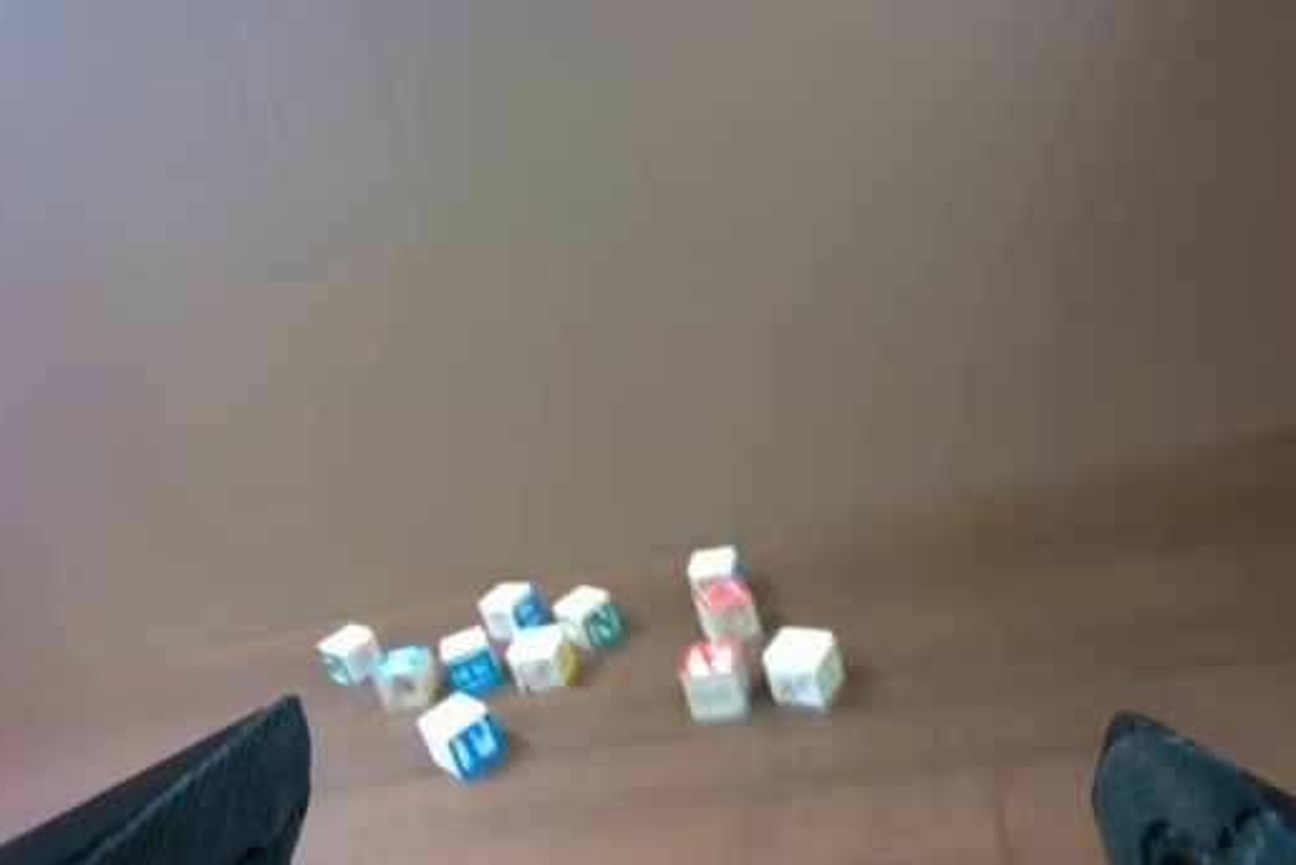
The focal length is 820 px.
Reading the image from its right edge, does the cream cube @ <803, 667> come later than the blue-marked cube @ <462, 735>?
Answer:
no
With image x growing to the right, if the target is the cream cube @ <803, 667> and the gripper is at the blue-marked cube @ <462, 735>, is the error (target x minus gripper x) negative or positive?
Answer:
positive
